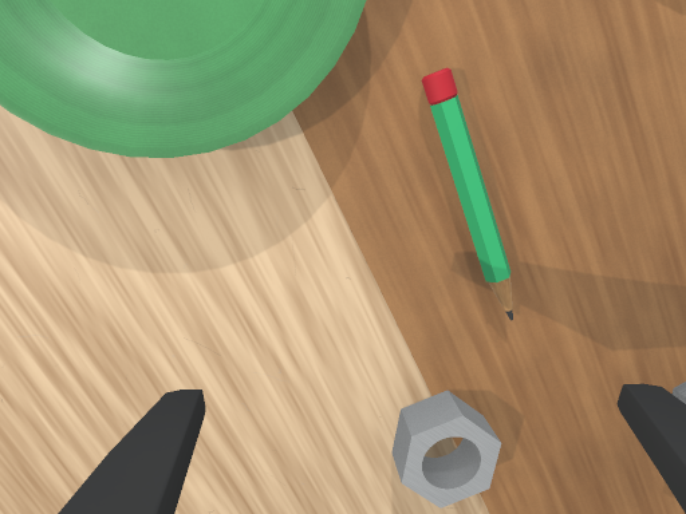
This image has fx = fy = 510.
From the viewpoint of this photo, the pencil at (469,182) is 190 mm away.
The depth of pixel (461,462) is 224 mm.
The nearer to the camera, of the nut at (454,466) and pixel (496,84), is pixel (496,84).
